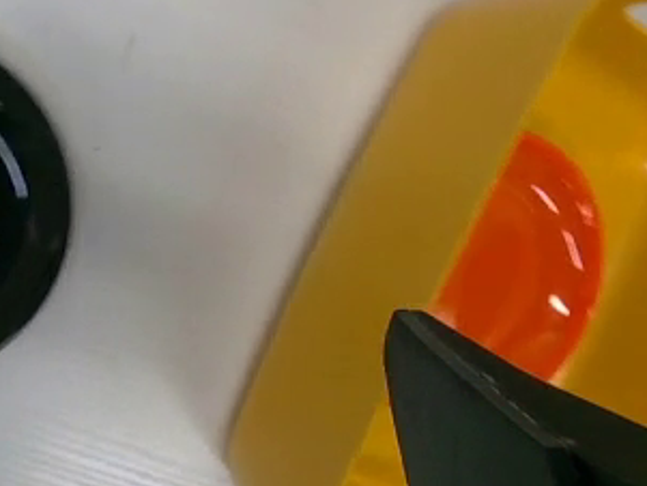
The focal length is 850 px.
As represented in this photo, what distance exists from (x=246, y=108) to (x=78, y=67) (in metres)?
0.079

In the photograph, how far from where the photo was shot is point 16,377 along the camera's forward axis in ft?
1.203

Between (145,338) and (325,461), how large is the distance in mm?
113

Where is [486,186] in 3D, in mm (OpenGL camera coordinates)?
(56, 20, -307)

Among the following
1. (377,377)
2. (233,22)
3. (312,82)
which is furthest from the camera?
(312,82)

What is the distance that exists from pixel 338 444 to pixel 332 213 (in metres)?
0.121

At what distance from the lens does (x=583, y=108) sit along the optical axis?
469 mm

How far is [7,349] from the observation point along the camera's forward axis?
361mm

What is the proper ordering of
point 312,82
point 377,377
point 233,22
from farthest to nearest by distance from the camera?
point 312,82
point 233,22
point 377,377

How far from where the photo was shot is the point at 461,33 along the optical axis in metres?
0.374

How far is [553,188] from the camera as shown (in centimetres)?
44.3

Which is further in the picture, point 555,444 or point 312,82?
point 312,82

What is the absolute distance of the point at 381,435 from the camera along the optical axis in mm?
466

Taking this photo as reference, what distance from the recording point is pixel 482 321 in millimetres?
451

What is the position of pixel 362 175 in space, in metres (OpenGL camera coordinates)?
(0.017, 0.031, -0.392)

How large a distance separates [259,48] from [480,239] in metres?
0.148

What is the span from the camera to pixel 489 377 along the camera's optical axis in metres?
0.110

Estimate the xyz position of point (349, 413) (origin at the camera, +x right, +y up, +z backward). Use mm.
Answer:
(9, -64, -322)

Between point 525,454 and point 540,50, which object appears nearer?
point 525,454

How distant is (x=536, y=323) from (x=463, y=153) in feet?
0.527

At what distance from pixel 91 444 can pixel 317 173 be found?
6.63 inches

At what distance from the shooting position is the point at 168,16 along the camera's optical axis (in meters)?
0.358
